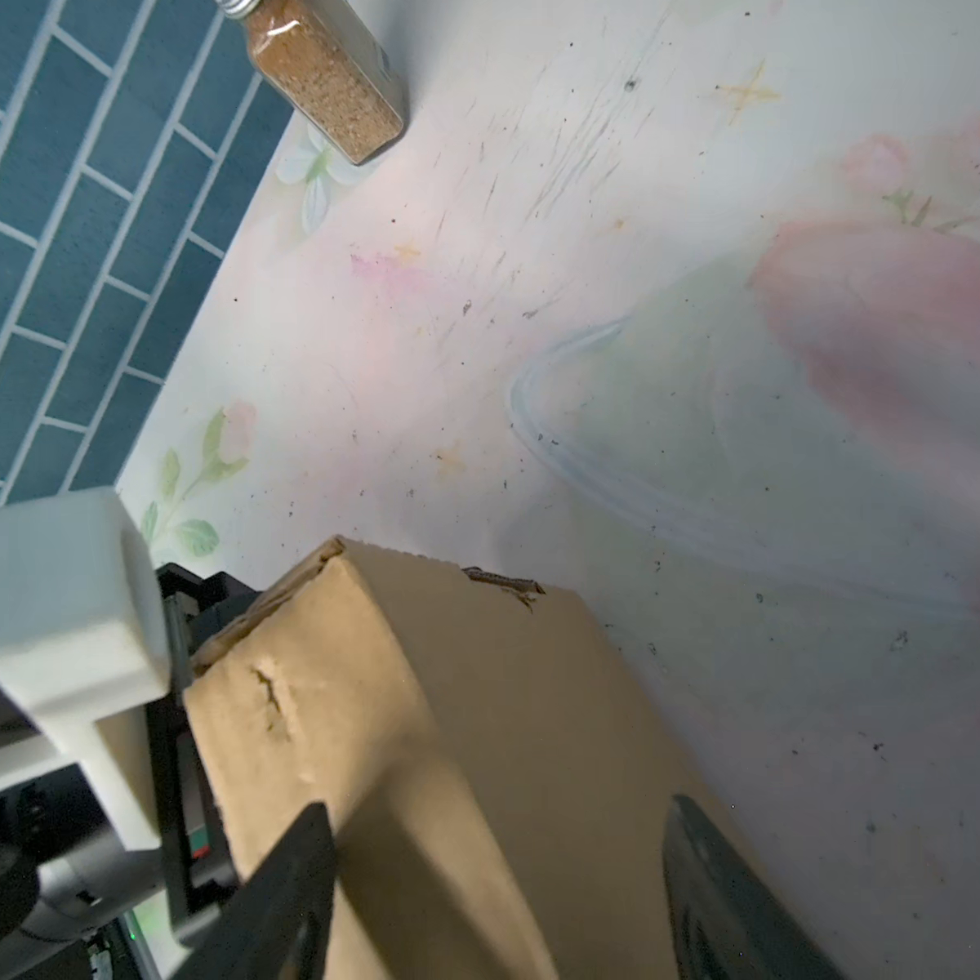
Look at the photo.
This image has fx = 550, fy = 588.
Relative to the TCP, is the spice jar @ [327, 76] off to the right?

No

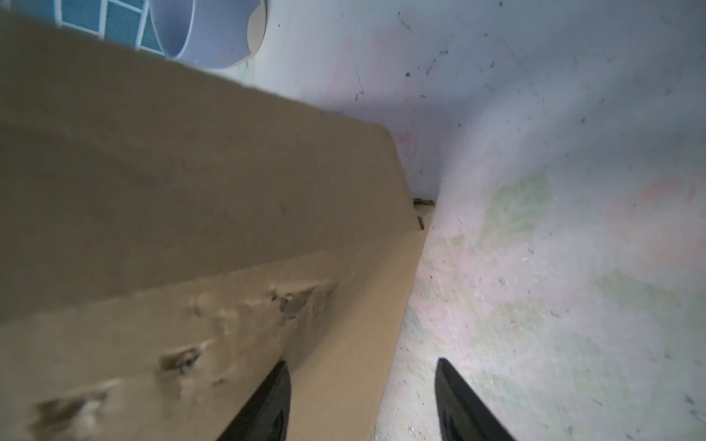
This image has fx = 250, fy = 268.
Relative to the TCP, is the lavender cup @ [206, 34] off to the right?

No

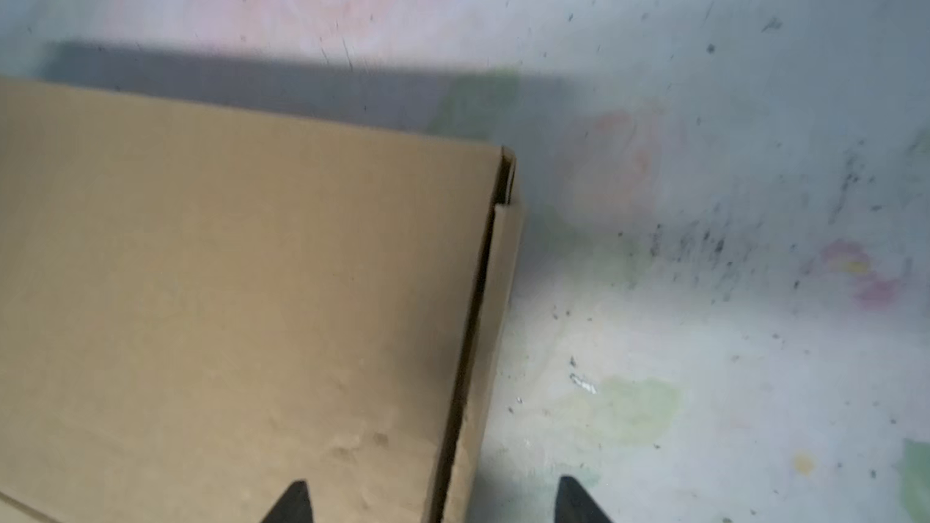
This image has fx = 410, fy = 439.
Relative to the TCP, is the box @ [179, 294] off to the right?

No

